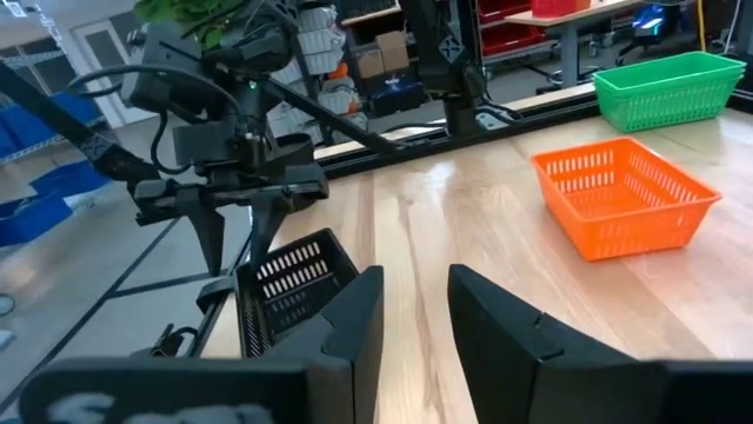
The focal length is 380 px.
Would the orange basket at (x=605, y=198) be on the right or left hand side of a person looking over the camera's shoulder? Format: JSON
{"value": "right"}

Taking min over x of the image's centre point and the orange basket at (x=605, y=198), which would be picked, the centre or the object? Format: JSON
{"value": "the centre"}

